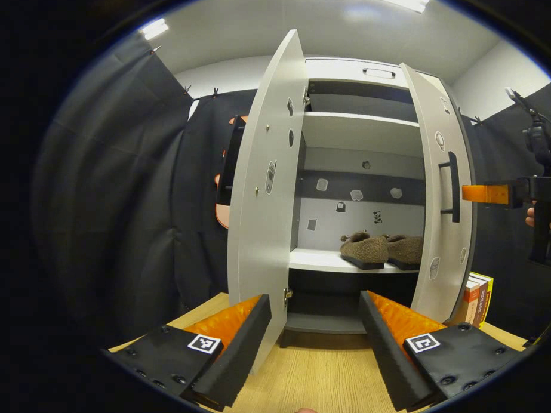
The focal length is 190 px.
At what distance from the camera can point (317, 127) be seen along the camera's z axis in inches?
22.33

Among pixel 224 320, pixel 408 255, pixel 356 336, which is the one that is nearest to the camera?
pixel 224 320

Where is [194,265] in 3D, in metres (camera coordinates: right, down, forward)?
(-0.526, 0.408, 1.086)

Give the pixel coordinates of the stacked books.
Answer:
(477, 297)

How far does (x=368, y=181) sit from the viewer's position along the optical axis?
68.5 cm

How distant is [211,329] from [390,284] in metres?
0.785

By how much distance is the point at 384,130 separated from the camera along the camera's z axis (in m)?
0.494

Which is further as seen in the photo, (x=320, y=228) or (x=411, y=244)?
(x=320, y=228)

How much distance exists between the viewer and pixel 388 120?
0.437m

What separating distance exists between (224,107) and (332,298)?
4.726 ft

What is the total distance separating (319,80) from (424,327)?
28.83 inches

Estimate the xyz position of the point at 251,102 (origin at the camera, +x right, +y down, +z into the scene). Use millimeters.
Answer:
(-200, -778, 1105)

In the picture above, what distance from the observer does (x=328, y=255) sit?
23.17 inches

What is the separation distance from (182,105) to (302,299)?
1.498m

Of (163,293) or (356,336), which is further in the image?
(163,293)

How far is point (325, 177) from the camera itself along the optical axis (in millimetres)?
731

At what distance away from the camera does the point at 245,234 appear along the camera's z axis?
22.5 centimetres

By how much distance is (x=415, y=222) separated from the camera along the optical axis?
62.7 cm
